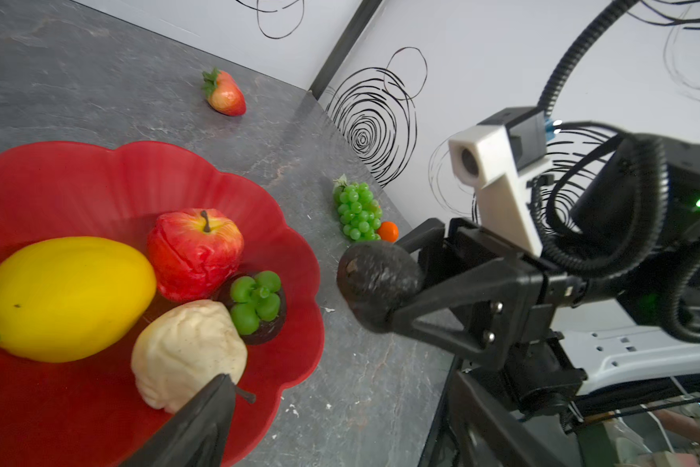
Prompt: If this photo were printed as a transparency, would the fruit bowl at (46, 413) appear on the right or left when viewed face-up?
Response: left

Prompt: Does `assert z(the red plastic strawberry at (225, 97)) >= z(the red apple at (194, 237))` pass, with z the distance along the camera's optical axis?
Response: yes

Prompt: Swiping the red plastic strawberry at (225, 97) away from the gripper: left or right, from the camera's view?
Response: left

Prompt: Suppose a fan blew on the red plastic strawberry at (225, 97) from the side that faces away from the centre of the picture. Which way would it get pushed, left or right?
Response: right

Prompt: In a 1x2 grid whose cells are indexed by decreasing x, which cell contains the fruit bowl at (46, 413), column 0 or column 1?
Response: column 1

